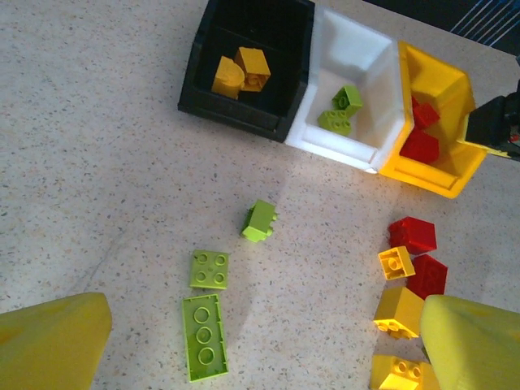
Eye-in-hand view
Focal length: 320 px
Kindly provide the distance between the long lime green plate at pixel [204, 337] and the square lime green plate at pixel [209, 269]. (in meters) They're about 0.056 m apart.
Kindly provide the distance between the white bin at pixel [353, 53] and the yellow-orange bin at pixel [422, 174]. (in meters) They're about 0.187 m apart.
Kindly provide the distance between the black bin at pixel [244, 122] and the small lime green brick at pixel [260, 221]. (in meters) They're about 0.107 m apart.
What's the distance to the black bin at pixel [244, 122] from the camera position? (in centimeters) Roughly 33.1 cm.
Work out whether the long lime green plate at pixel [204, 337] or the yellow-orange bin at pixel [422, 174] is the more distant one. The yellow-orange bin is deeper.
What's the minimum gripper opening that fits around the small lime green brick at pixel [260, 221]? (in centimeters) Maybe 2.5 cm.
